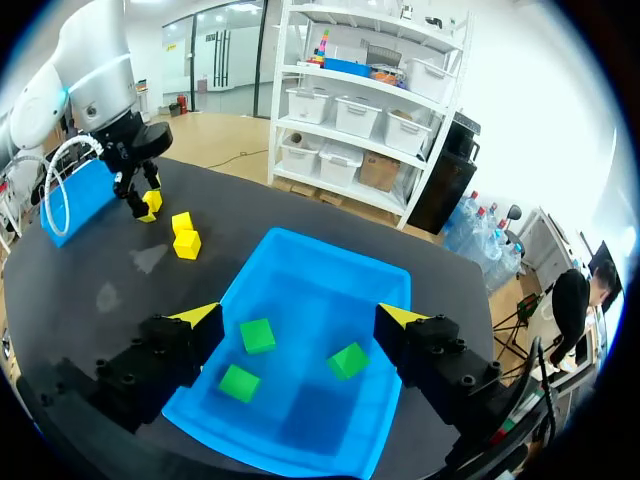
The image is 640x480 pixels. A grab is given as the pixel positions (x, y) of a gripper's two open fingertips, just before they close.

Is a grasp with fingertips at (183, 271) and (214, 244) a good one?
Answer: No

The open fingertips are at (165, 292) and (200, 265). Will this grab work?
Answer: No

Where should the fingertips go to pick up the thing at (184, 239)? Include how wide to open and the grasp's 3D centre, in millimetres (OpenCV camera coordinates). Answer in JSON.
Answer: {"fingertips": [[172, 248], [206, 249]], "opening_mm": 58, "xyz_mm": [-175, 23, 278]}

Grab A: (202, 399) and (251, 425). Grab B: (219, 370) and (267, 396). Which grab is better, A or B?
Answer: B

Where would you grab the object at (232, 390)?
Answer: [[219, 372], [266, 396]]

